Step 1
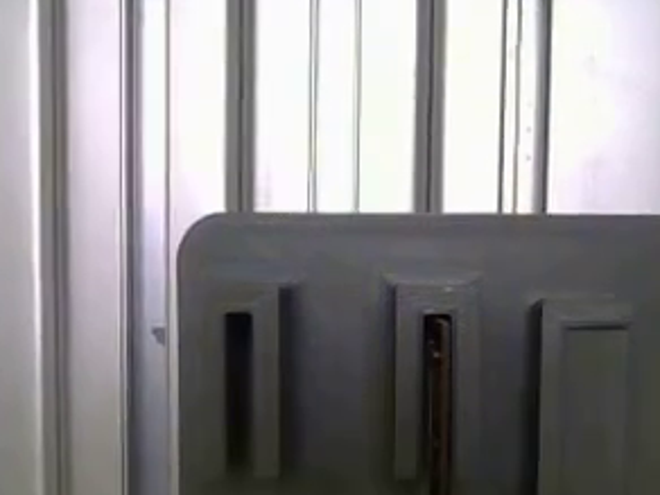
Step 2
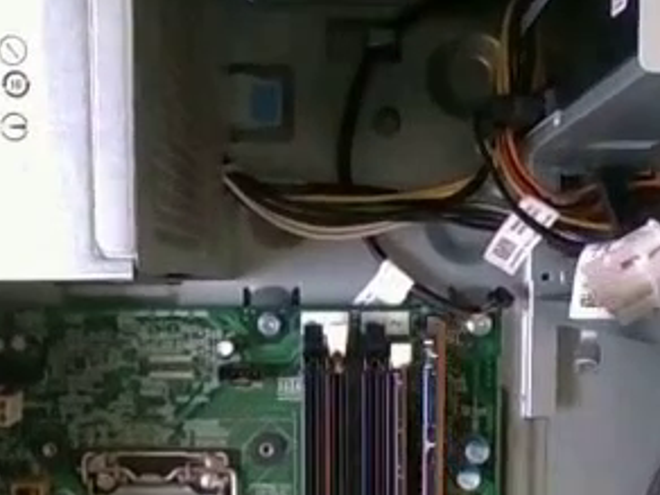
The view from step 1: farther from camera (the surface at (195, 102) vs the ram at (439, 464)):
The surface at (195, 102).
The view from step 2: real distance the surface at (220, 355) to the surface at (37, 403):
2.6 inches.
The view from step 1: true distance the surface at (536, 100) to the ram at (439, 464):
3.1 inches.
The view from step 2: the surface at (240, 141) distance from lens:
12.5 inches.
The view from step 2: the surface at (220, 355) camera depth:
12.1 inches.
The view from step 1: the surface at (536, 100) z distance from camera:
7.5 inches.
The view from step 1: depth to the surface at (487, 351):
6.9 inches.
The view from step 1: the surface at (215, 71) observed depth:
7.6 inches.
